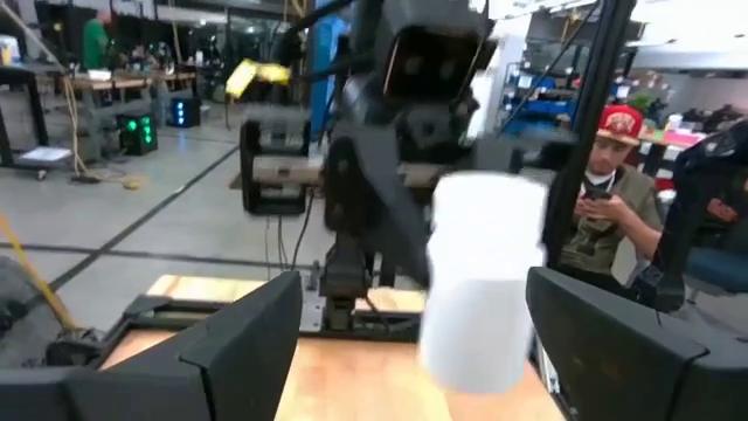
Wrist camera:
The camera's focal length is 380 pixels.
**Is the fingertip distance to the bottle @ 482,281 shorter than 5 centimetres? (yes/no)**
Yes

